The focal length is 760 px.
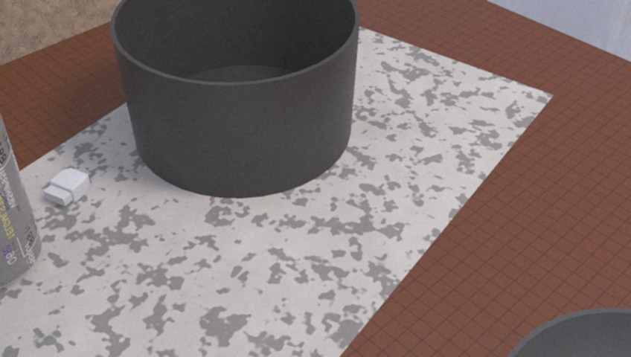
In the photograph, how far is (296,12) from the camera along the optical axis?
0.595 m

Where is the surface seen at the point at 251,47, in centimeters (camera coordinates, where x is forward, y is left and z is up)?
(62.7, 5.3, 10.8)

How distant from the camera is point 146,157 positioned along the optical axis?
53.6 centimetres

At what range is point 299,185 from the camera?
528 mm

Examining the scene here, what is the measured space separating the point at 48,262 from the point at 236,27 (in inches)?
9.76

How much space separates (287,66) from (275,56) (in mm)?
13

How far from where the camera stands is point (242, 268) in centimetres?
47.1

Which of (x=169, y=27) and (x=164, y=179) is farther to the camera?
(x=169, y=27)

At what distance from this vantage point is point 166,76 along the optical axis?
0.461 meters

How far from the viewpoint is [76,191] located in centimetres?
51.0

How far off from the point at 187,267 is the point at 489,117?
10.55 inches

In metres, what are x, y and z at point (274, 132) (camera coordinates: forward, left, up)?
(0.486, 0.027, 0.029)

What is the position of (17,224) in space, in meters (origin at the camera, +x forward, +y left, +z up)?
(0.441, 0.174, -0.027)

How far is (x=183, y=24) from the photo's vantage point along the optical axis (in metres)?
0.595

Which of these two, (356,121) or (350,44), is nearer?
(350,44)

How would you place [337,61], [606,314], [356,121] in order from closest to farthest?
1. [606,314]
2. [337,61]
3. [356,121]

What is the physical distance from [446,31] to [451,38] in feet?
0.040

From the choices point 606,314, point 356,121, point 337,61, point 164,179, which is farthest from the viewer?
point 356,121

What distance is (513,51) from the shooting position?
0.665m

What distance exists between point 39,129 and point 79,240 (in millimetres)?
131

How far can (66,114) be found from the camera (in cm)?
59.1

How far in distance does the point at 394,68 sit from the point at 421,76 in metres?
0.024

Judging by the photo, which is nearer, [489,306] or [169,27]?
[489,306]
